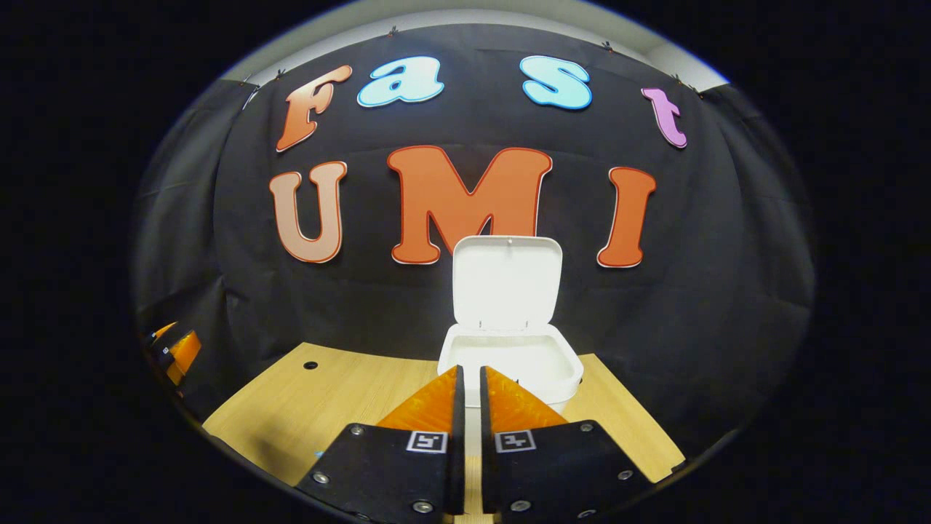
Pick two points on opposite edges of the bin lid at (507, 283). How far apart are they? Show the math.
Physical size ≈ 18.3 cm
Endpoints: (453, 281), (559, 285)
Apparent size = √((559 - 453)² + (285 - 281)²) = 106 px
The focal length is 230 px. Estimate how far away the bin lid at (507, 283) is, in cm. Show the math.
Distance from the camera = focal length · physical size / apparent size = 230 · 18.3 / 106 = 39.7 cm
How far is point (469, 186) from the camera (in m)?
0.445
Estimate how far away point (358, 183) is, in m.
0.447
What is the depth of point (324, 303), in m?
0.569
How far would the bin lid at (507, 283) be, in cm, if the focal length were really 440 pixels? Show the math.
Distance from the camera = focal length · physical size / apparent size = 440 · 18.3 / 106 = 76.0 cm
